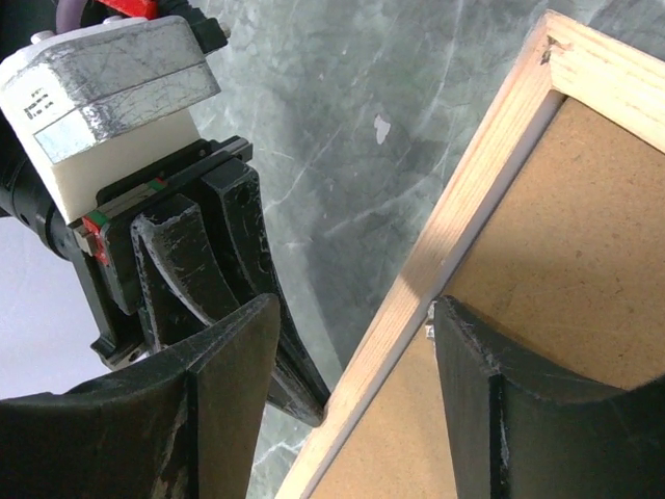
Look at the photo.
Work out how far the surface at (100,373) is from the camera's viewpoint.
71.8 cm

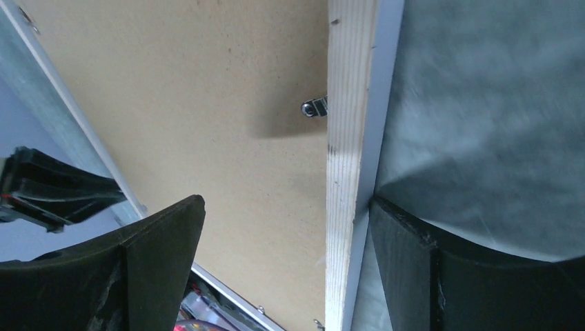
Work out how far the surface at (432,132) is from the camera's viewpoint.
11.2 cm

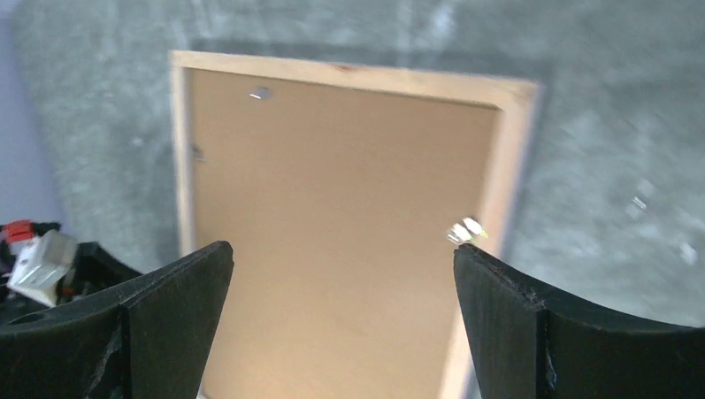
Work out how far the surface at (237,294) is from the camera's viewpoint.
42.7 cm

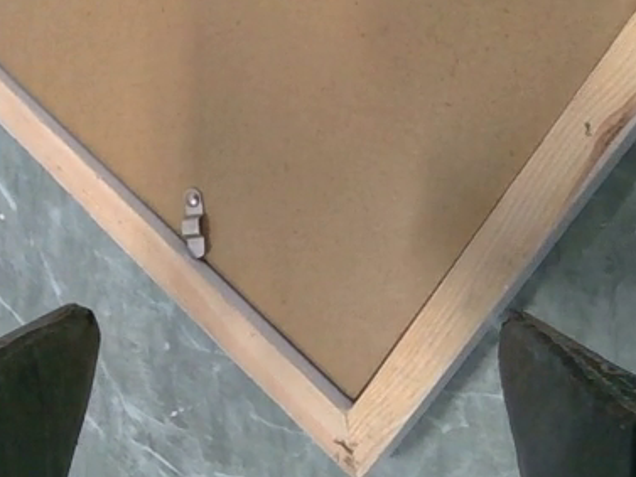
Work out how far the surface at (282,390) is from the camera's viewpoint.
22.7 cm

